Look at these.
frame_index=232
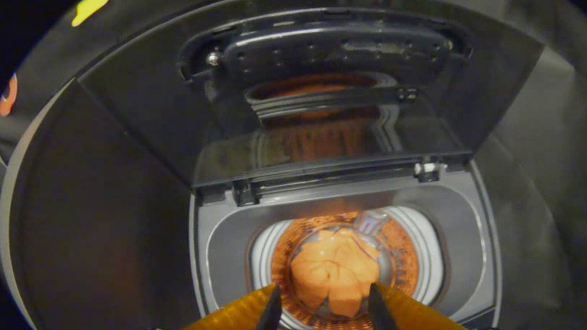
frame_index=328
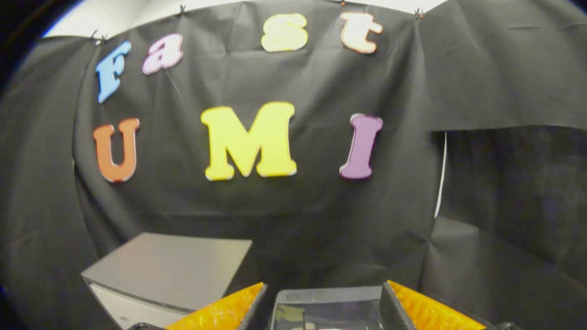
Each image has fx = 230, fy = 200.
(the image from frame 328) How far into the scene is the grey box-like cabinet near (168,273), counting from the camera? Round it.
The distance between the lens and the grey box-like cabinet near (168,273) is 36 cm.
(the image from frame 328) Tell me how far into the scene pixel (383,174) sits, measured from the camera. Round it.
Pixel (383,174) sits 81 cm from the camera.
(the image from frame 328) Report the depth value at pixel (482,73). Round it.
The distance between the camera and pixel (482,73) comes out to 49 cm.
